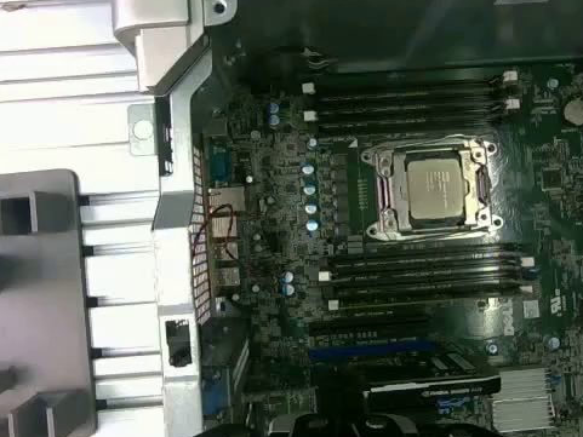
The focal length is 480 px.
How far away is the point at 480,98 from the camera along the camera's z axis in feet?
1.157

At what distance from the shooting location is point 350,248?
1.168ft

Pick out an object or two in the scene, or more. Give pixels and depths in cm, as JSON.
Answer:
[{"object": "green motherboard", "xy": [274, 214], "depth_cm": 35.7}, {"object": "open grey metal case", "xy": [158, 1], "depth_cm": 20.9}, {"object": "ribbed aluminium table", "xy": [32, 69], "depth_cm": 38.1}]

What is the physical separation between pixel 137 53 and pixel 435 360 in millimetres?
255

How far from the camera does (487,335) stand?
0.354m

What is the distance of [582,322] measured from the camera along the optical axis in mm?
353

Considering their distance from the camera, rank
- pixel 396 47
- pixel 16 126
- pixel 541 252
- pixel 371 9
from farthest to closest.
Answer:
pixel 16 126 → pixel 541 252 → pixel 396 47 → pixel 371 9

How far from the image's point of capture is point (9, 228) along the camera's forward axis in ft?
1.128

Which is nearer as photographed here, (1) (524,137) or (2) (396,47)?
(2) (396,47)

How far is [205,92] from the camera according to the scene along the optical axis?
243mm

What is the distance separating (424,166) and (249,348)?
0.599ft

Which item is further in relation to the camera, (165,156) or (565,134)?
(565,134)

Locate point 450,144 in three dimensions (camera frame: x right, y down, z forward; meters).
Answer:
(0.118, -0.055, 0.353)

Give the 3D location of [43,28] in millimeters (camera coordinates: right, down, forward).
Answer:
(-197, -151, 380)

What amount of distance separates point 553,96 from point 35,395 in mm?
451

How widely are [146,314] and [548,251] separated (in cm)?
31.0

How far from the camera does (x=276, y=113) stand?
357mm

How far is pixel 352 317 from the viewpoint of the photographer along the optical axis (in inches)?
13.94
